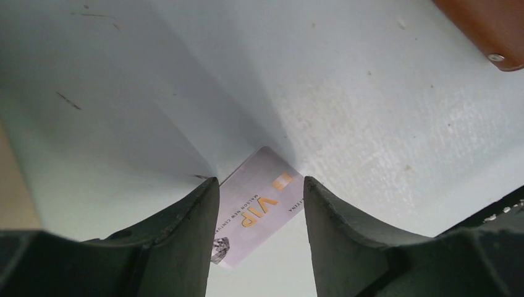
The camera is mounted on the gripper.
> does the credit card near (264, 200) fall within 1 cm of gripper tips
nope
